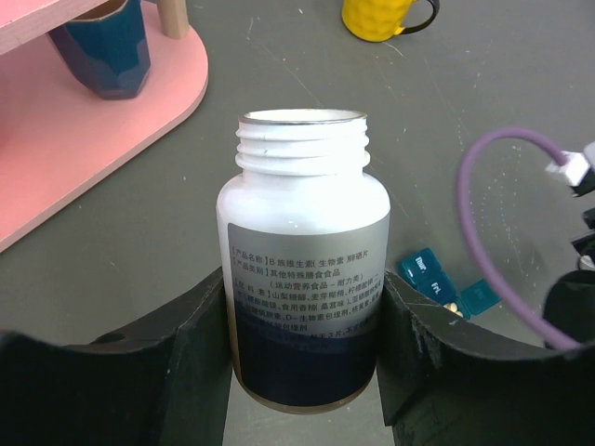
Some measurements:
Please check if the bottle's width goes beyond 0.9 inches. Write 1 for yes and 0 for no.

1

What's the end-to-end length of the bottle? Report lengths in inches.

3.7 inches

